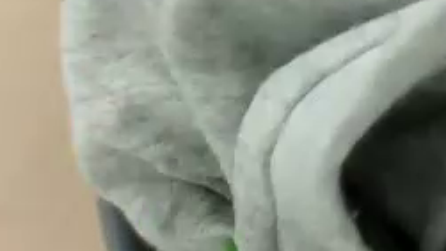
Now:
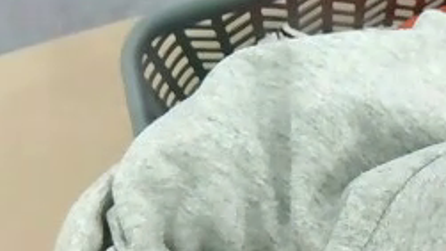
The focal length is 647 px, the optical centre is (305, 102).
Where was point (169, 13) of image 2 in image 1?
out of view
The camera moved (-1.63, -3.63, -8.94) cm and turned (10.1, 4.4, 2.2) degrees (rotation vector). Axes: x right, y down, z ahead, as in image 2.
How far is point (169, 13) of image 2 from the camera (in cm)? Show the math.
Match in image 1: out of view, so can't triangulate
Depth by eye ≈ 28.8 cm
